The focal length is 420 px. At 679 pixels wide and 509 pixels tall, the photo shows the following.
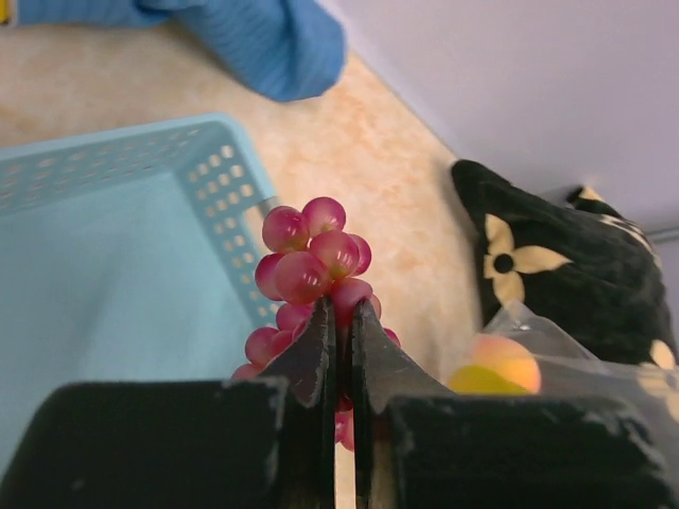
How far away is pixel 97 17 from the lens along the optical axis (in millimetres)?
271

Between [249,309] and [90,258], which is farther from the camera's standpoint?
[249,309]

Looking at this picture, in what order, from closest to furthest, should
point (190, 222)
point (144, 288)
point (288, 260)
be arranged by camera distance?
point (288, 260)
point (144, 288)
point (190, 222)

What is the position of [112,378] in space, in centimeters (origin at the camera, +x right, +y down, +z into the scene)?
(-14.9, 7.9, 26.4)

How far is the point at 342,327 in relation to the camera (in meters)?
0.121

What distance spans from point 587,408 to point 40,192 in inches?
11.38

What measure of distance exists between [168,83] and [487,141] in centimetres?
55.6

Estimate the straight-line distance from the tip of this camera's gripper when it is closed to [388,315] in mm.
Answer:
341

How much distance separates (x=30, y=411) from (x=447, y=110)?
0.650m

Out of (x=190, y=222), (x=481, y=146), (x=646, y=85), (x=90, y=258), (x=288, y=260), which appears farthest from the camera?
(x=481, y=146)

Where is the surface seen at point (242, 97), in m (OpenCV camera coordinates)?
(-0.099, -0.153, 0.399)

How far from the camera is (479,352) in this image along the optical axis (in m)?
0.443

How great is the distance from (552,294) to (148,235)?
20.04 inches

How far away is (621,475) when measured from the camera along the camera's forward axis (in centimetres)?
3.0

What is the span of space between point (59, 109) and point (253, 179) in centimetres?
14.1

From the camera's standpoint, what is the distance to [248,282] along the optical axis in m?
0.328

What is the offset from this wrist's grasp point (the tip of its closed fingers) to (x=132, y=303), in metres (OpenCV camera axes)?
(-0.147, 0.014, 0.133)

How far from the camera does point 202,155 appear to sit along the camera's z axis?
0.969ft

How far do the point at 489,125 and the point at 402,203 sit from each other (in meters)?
0.261

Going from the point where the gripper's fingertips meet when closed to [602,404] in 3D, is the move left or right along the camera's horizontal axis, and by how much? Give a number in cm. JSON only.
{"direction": "right", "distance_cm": 2.0}

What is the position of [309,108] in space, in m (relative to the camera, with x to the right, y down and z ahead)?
(-0.040, -0.165, 0.465)

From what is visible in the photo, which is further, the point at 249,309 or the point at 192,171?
the point at 249,309

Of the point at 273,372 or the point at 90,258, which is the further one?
the point at 90,258

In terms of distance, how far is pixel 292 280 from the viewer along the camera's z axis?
13.0 cm

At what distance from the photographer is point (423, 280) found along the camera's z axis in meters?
0.551

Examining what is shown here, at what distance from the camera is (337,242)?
13.6 cm

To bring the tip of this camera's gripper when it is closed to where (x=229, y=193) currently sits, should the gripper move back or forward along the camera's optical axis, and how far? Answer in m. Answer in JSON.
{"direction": "forward", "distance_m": 0.151}
